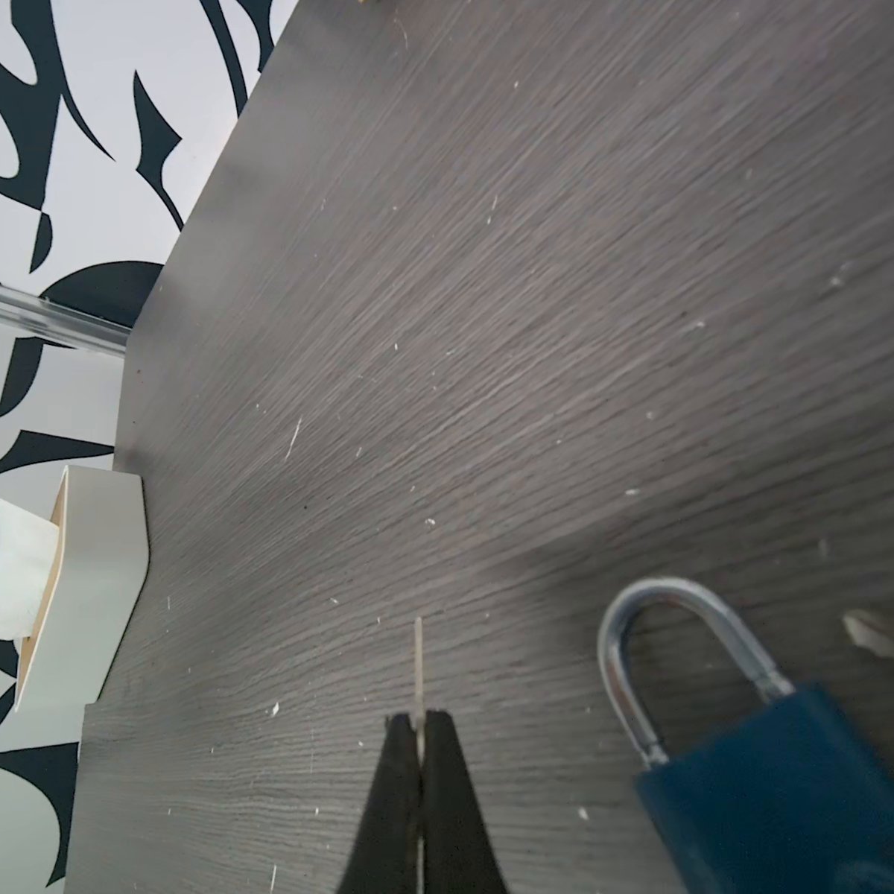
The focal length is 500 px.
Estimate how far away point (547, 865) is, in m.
0.116
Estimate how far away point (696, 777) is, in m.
0.085
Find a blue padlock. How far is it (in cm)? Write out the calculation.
Position in the image: (778, 811)
Edge pixels: (668, 849), (840, 710)
Size in the image = sqrt((840 - 668)^2 + (849 - 710)^2) = 221 px
Actual size ≈ 3.6 cm
Distance from the camera = focal length * actual size / size in the image = 500 * 3.6 / 221 = 8.1 cm
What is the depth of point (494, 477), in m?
0.150
